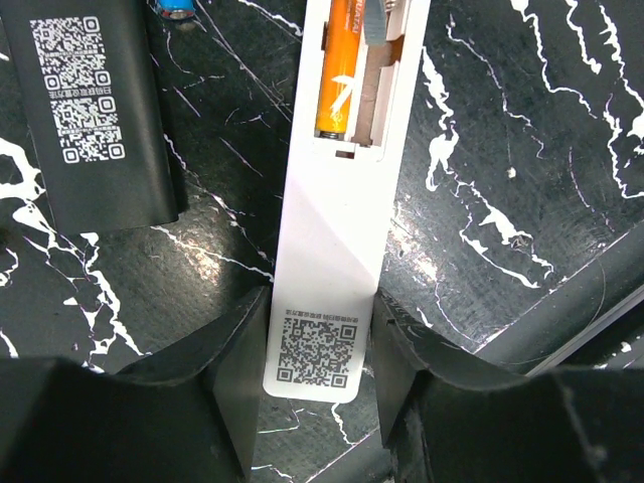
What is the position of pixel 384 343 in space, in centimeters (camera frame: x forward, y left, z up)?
(10.1, -1.6, -2.5)

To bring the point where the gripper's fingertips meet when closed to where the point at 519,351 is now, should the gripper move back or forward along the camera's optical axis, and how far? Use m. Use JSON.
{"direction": "forward", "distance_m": 0.040}

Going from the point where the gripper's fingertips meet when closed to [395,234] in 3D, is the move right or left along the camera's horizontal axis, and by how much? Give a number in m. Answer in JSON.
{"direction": "right", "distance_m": 0.030}

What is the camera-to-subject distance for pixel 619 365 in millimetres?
174

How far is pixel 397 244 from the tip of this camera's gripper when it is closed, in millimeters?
37

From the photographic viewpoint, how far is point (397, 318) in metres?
0.107

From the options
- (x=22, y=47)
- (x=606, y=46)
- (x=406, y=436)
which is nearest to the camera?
(x=406, y=436)

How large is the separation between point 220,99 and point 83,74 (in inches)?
1.61

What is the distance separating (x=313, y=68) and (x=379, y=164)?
1.32 inches

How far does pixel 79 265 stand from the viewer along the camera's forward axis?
143 millimetres

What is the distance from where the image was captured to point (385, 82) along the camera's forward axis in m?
0.117

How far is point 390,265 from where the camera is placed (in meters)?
0.155

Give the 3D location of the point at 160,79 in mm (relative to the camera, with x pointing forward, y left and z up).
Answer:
(131, 55, 56)

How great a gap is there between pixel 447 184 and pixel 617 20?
8.3 centimetres

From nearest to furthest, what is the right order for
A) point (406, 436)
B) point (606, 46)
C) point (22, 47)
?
1. point (406, 436)
2. point (22, 47)
3. point (606, 46)

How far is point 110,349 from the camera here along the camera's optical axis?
5.97 inches

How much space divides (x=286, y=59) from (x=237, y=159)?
3.8cm

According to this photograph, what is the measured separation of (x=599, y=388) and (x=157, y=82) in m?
0.143

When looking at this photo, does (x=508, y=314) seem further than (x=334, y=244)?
Yes

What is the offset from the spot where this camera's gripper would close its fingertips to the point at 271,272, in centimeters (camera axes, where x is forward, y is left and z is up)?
(0.1, 1.8, 0.9)

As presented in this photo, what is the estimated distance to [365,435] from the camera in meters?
0.172

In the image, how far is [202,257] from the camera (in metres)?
0.147

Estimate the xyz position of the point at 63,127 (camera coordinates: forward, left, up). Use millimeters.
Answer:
(118, 79, 36)

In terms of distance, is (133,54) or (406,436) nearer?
(406,436)

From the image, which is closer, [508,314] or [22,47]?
[22,47]

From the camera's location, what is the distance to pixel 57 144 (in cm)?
11.9

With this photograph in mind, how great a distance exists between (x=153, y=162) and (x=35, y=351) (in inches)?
3.57
